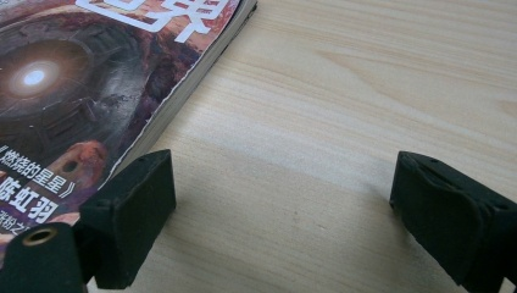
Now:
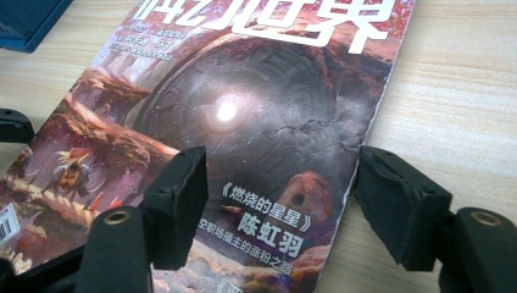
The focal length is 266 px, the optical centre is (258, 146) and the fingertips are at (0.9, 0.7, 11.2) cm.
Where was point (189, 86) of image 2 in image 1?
[4, 46]
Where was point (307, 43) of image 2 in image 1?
[142, 27]
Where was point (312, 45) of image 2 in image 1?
[145, 29]
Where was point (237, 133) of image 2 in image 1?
[36, 98]
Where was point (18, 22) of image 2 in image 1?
out of view
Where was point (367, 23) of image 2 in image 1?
[199, 19]
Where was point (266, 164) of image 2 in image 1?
[52, 130]
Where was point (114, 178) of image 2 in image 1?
out of view
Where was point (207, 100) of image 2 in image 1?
[19, 63]
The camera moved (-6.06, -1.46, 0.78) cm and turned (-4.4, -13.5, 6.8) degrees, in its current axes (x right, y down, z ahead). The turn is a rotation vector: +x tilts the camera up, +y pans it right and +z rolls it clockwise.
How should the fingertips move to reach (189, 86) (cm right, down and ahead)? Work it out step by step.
Same point in image 1: (4, 46)
Lens distortion: small
With the camera's turn undone = (4, 46) rotated by (4.4, 13.5, -6.8) degrees = (90, 65)
Shift in x = 90 - 189 = -99 px
Pixels from centre = 90 - 258 = -168 px
Depth = (focal length × move right - pixels from centre × move ahead) / shift = (266 × (-6.06) - (-168) × 0.78) / (-99) = (-1611.96 - (-131.04)) / (-99) = -1480.92 / (-99) = 15.0 cm
Right of the camera = (x - centre x) × depth / focal length = (189 - 258) × 15.0 / 266 = -3.9 cm
Down from the camera = (y - centre y) × depth / focal length = (86 - 146) × 15.0 / 266 = -3.4 cm
Offset = (right, down, depth) - fingertips = (-3.9, -3.4, 15.0) - (0.9, 0.7, 11.2) = (-4.8, -4.1, 3.8) cm
Would the fingertips close on that exact spot? no
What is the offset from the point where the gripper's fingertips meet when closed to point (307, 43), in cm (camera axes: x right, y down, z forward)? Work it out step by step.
Same point in image 1: (142, 27)
Lens distortion: small
With the camera's turn undone = (142, 27) rotated by (4.4, 13.5, -6.8) degrees = (195, 22)
Shift in x = 195 - 307 = -112 px
Pixels from centre = 195 - 258 = -63 px
Depth = (focal length × move right - pixels from centre × move ahead) / shift = (266 × (-6.06) - (-63) × 0.78) / (-112) = (-1611.96 - (-49.14)) / (-112) = -1562.82 / (-112) = 14.0 cm
Right of the camera = (x - centre x) × depth / focal length = (307 - 258) × 14.0 / 266 = 2.6 cm
Down from the camera = (y - centre y) × depth / focal length = (43 - 146) × 14.0 / 266 = -5.4 cm
Offset = (right, down, depth) - fingertips = (2.6, -5.4, 14.0) - (0.9, 0.7, 11.2) = (1.7, -6.1, 2.8) cm
Would the fingertips close on that exact spot? no
